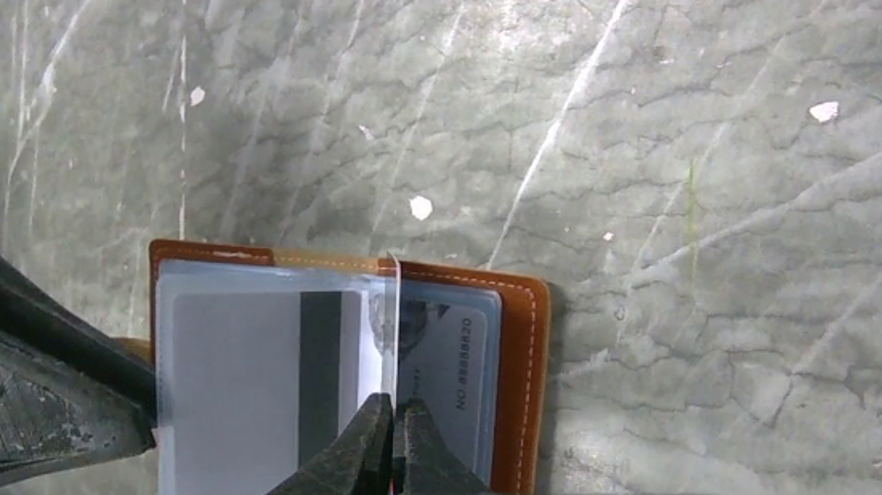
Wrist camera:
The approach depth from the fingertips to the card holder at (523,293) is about 2.6 centimeters.
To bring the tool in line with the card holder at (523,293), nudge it right.
